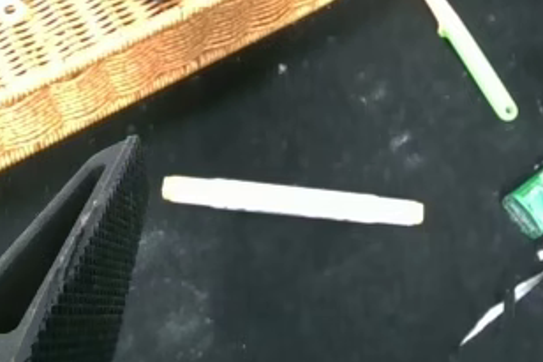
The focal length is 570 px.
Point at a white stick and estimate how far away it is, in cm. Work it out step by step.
Location: (210, 193)
Edges: (162, 187), (422, 214)
Size in pixels = √((422 − 162)² + (214 − 187)²) = 261 px
Actual size ≈ 15.3 cm
Depth = focal length × actual size ÷ size in pixels = 570 × 15.3 ÷ 261 = 33.4 cm
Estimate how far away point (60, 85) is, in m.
0.292
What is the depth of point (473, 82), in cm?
39.0
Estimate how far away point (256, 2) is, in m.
0.342
